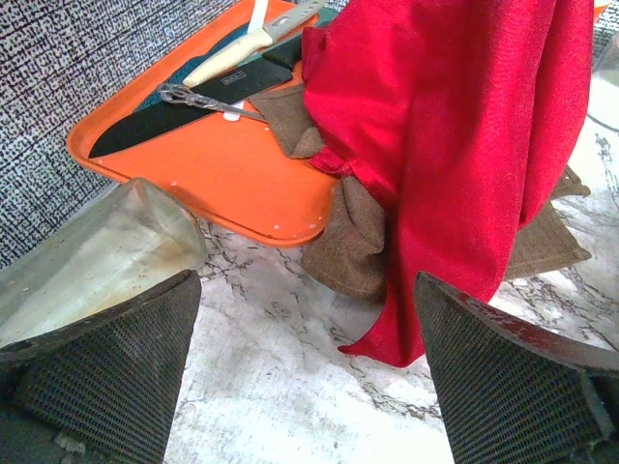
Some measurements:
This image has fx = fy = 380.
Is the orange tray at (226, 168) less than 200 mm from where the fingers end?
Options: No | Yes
Yes
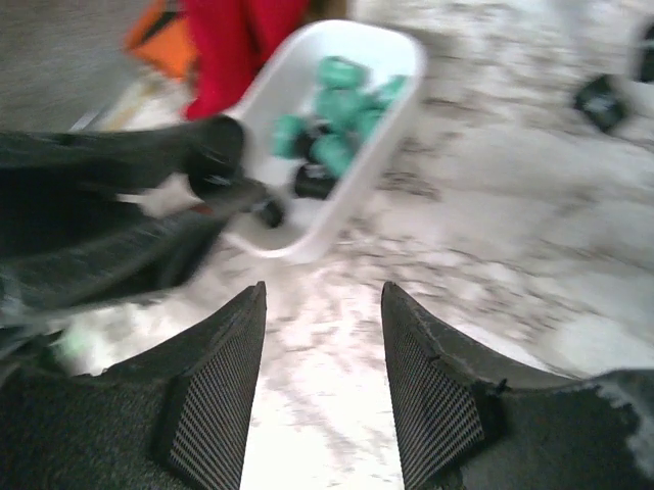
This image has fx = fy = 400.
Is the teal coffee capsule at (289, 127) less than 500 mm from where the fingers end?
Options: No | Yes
Yes
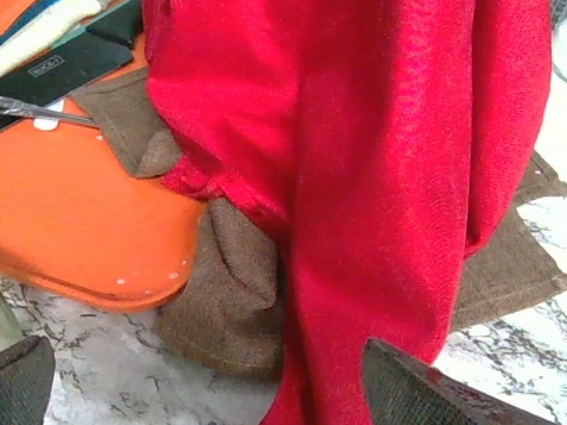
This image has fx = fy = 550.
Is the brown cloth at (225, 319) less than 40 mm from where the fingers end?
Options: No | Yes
No
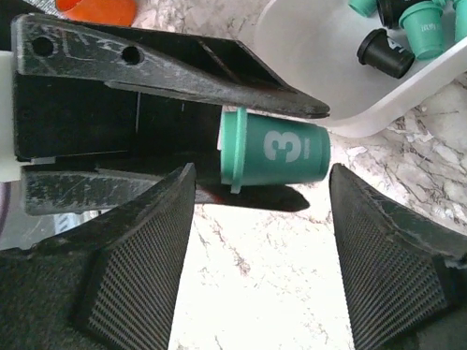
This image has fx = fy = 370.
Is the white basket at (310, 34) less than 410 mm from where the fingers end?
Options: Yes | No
Yes
